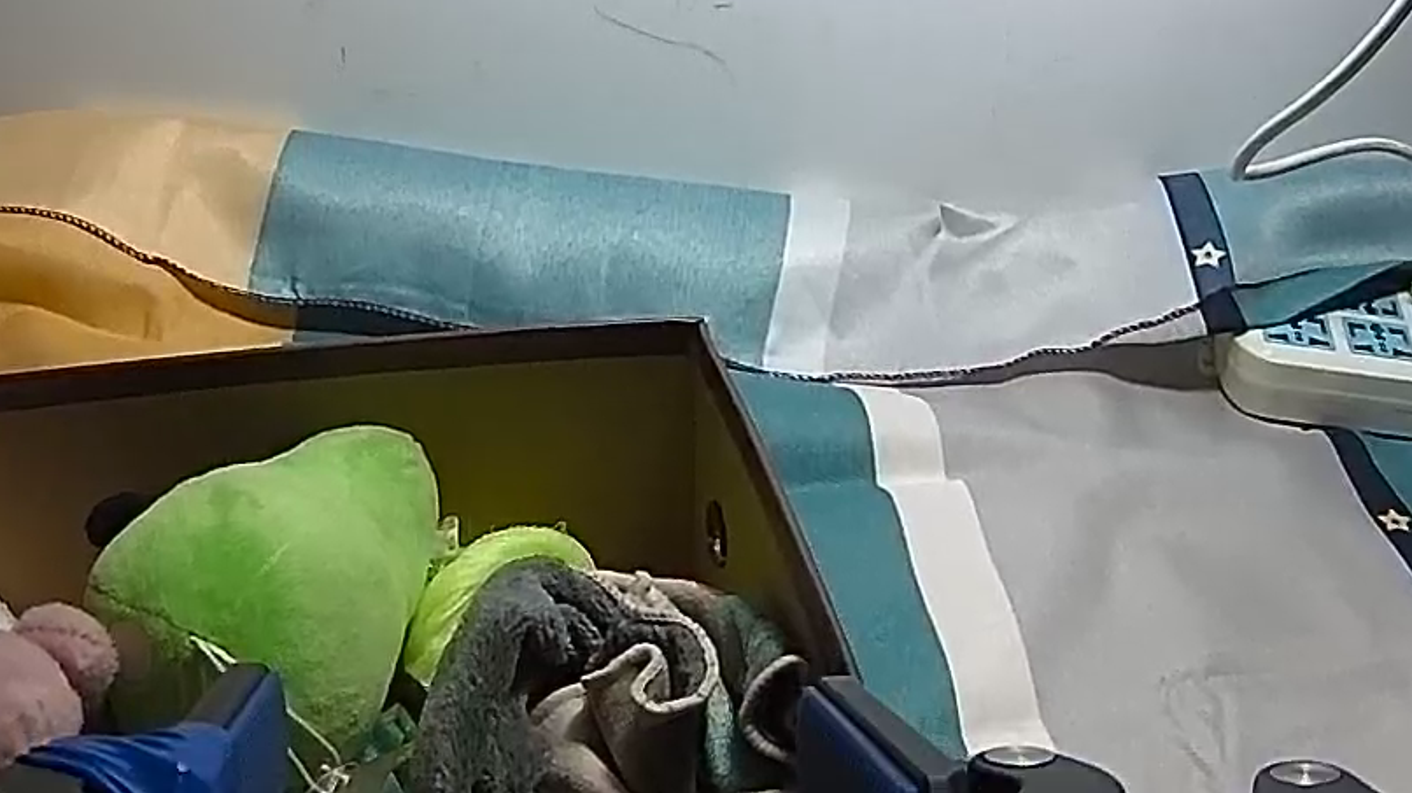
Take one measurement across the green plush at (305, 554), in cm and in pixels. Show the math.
Actual span ~ 6.8 cm
Endpoints: (183, 483), (410, 615)
Span in pixels = sqrt((410 - 183)**2 + (615 - 483)**2) = 263 px
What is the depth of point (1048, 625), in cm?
41.4
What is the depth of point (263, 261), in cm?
57.8
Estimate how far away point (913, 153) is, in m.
0.607
